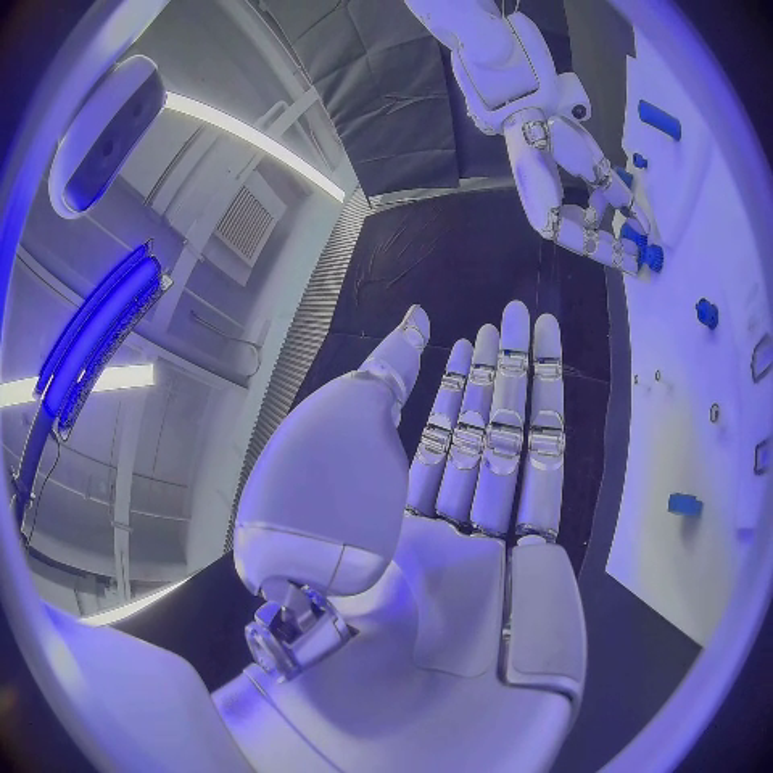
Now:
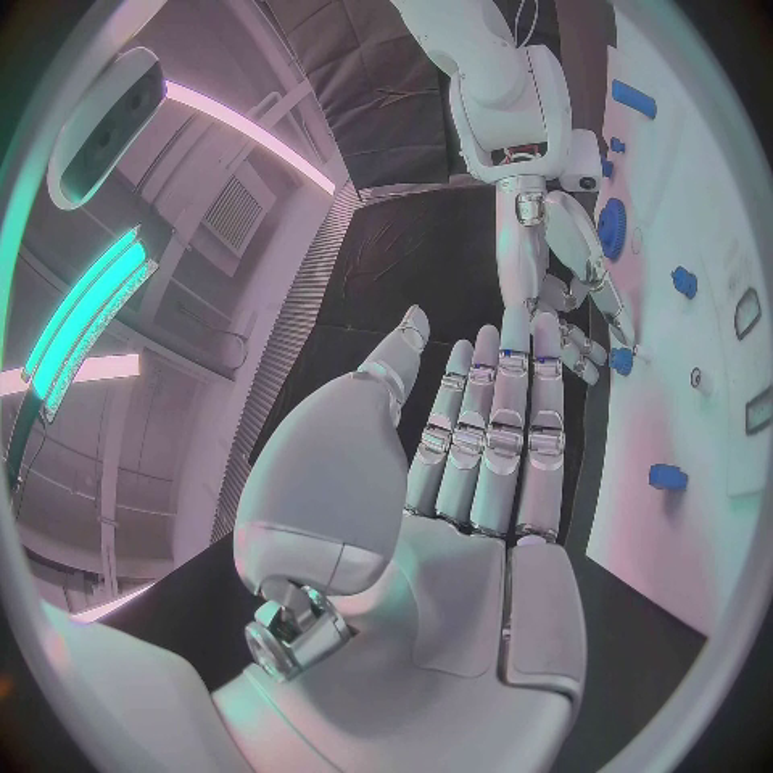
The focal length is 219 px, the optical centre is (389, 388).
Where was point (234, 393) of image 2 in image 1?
[248, 400]
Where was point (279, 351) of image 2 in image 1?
[292, 359]
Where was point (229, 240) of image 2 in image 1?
[241, 250]
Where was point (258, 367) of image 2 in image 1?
[272, 375]
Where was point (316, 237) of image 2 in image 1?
[327, 245]
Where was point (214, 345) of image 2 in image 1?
[228, 353]
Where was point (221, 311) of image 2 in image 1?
[234, 320]
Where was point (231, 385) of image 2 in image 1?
[244, 393]
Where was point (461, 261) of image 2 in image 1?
[474, 267]
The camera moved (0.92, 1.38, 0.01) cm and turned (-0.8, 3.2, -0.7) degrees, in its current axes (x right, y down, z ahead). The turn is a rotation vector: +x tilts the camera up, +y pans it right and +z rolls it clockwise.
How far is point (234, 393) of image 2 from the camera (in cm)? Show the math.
Match in image 1: (248, 400)
Lens distortion: too large to triangulate
Depth by eye ≈ 139.2 cm
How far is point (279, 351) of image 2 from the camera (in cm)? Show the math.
Match in image 1: (292, 359)
Lens distortion: too large to triangulate
Depth by eye ≈ 128.1 cm
